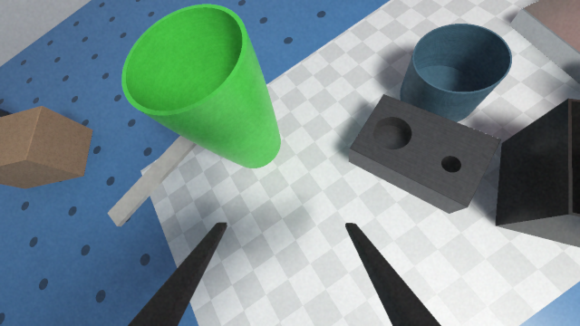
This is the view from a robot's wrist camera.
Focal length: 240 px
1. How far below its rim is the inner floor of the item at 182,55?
0.134 metres
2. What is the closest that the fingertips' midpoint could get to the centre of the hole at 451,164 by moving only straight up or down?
0.133 metres
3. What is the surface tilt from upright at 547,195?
0 deg
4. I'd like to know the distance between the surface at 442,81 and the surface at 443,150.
0.100 metres
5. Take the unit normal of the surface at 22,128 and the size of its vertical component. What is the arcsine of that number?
90 deg
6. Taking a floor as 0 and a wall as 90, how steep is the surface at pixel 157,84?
86 deg
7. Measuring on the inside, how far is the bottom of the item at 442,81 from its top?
0.051 metres
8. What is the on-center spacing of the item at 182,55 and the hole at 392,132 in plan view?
0.140 metres
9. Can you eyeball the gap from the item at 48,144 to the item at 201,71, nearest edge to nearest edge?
0.198 metres
